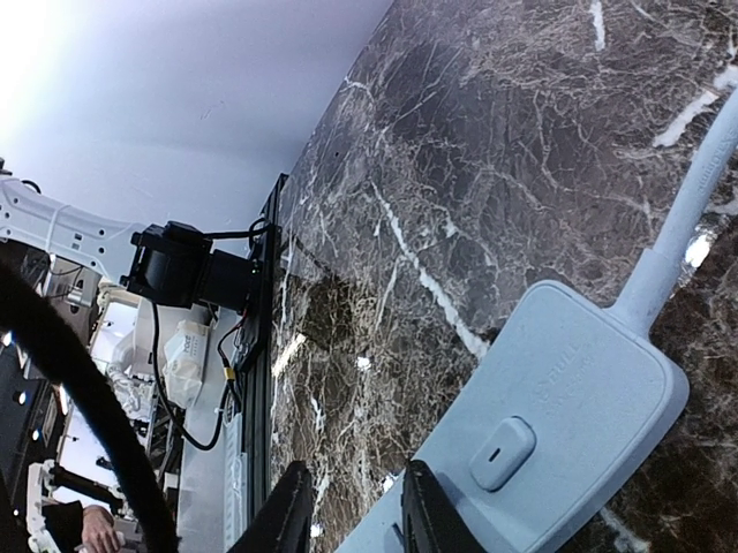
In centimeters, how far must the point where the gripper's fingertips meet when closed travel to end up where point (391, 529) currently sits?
2.3

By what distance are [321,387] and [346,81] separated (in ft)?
1.195

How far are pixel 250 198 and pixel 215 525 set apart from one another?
1.553 feet

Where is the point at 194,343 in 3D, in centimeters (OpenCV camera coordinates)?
(-30.5, 12.3, 68.6)

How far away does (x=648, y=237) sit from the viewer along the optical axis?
0.088 metres

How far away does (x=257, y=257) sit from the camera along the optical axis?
486 mm

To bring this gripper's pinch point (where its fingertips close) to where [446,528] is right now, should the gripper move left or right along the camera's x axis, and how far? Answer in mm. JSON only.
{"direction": "right", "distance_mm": 17}

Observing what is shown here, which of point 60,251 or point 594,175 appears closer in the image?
point 594,175

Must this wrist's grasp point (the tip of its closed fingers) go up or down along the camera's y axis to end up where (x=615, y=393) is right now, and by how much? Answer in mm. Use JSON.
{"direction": "up", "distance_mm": 30}

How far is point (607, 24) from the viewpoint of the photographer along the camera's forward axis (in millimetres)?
112

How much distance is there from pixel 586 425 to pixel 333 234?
0.824 ft

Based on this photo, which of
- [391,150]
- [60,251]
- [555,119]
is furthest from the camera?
[60,251]

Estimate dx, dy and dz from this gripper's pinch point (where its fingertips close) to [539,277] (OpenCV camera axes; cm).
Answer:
(5.9, -5.2, 2.7)

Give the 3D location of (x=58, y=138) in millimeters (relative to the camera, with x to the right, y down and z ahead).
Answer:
(-482, -223, 481)

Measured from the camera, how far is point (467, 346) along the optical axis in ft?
0.460

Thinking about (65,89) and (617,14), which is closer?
(617,14)

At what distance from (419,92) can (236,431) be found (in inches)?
13.57

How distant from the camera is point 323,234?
0.320 meters

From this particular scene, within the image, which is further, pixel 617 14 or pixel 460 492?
pixel 617 14

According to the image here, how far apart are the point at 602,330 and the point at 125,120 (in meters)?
0.624

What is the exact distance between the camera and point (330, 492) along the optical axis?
0.616 feet

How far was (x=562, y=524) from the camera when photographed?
0.061 metres

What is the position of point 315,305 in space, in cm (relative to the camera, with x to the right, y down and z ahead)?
(-3.2, 2.1, 28.8)

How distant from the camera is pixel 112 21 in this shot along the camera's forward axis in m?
0.381

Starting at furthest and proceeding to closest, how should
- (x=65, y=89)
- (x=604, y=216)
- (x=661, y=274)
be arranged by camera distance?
(x=65, y=89)
(x=604, y=216)
(x=661, y=274)

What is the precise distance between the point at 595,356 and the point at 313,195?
0.349 meters

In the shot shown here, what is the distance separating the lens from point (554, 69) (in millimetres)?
136
